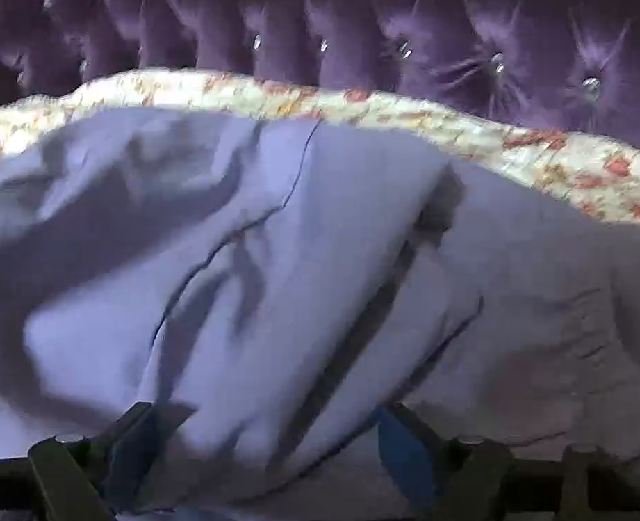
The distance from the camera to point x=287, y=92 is 47.4 cm.
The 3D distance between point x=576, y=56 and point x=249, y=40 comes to 35.2 cm.
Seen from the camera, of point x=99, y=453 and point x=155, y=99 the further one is point x=155, y=99.
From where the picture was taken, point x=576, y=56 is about 35.1 cm away.
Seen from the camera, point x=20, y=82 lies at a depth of 64.4 cm.
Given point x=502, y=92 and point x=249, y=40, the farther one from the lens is point x=249, y=40.
